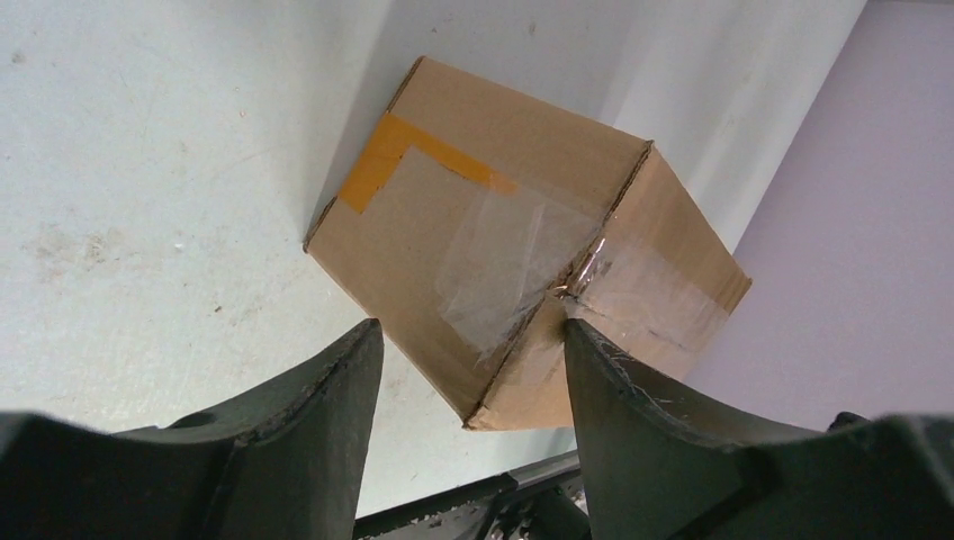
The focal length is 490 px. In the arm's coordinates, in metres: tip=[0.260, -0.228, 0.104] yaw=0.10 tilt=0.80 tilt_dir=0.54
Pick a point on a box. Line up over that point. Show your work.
Box: pixel (511, 219)
Where the gripper would land: (442, 308)
Gap right in the picture ≈ 0.028 m
Gap up in the picture ≈ 0.023 m
Picture right, in the arm's axes = (cos(yaw), sin(yaw)) = (cos(0.10), sin(0.10)) = (0.995, 0.100)
Picture up, in the arm's axes = (-sin(yaw), cos(yaw)) = (-0.100, 0.995)
Move = gap right × picture right + gap up × picture up = 0.028 × (0.995, 0.100) + 0.023 × (-0.100, 0.995) = (0.026, 0.026) m
Target = tip + move = (0.260, -0.228) + (0.026, 0.026) = (0.286, -0.202) m
Distance to move = √(0.026² + 0.026²) = 0.037 m
Already lined up (within 0.02 m)? 0.037 ≥ 0.02, so no
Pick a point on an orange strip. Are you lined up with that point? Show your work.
Orange strip: pixel (395, 135)
Where the gripper would land: (442, 308)
Gap right in the picture ≈ 0.034 m, after correcting for the viewing angle (in raw pixels, the point is left of the landing spot)
Gap up in the picture ≈ 0.034 m
Picture right, in the arm's axes = (cos(yaw), sin(yaw)) = (cos(0.10), sin(0.10)) = (0.995, 0.100)
Picture up, in the arm's axes = (-sin(yaw), cos(yaw)) = (-0.100, 0.995)
Move = gap right × picture right + gap up × picture up = 0.034 × (0.995, 0.100) + 0.034 × (-0.100, 0.995) = (0.030, 0.037) m
Target = tip + move = (0.260, -0.228) + (0.030, 0.037) = (0.290, -0.191) m
Distance to move = √(0.030² + 0.037²) = 0.048 m
Lined up (within 0.02 m)? 0.048 ≥ 0.02, so no
